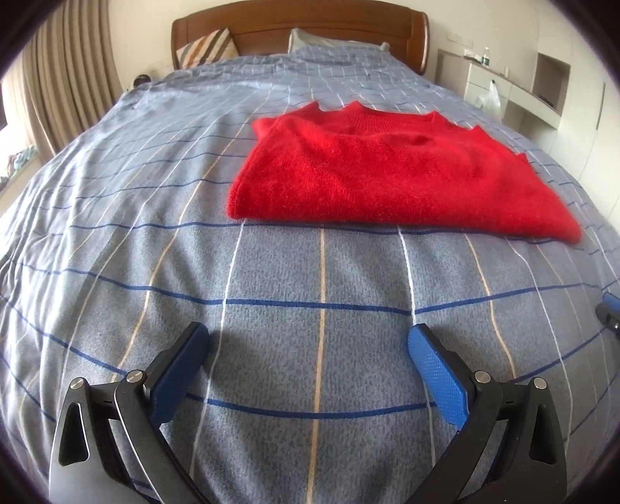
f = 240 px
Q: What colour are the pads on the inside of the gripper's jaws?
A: Blue
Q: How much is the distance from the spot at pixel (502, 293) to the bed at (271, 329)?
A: About 5.1 in, straight-line.
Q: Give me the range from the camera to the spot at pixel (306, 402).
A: 3.1 in from the camera.
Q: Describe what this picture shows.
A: A folded red fuzzy garment lies on a bed with a checked bedspread, with the gripper's two jaws in the foreground and a headboard, curtain and white furniture in the background.
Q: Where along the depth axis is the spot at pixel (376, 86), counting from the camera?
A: Its depth is about 20.4 in.
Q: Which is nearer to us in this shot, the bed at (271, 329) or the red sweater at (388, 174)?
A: Should be the bed.
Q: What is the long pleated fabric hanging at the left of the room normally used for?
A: Covering a window
